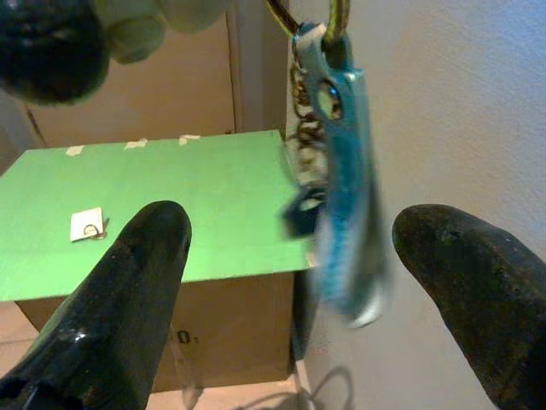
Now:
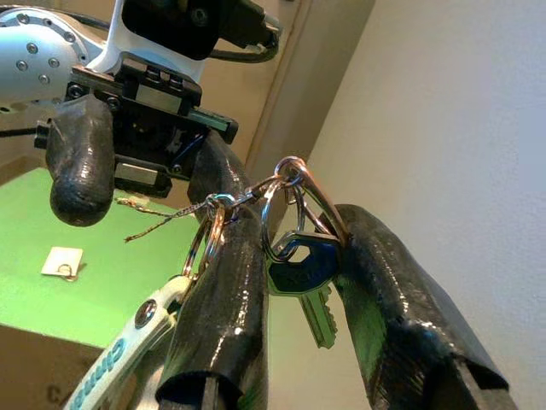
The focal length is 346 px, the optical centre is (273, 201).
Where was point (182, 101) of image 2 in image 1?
out of view
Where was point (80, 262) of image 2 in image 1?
[103, 219]
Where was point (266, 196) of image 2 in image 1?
moved
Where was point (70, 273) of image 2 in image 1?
[97, 232]
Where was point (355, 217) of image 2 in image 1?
on the gripper
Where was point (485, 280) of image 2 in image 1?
out of view
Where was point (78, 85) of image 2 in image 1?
out of view
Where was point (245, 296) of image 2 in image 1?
on the gripper
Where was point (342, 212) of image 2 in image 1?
on the gripper
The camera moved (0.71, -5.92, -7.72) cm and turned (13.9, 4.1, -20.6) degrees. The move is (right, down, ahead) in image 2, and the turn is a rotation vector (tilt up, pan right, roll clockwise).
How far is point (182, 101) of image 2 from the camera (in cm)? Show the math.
Match in image 1: out of view, so can't triangulate
Depth ≈ 15.1 cm
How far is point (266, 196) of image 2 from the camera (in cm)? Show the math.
Match in image 1: it moved, so can't triangulate
Depth ≈ 9.7 cm
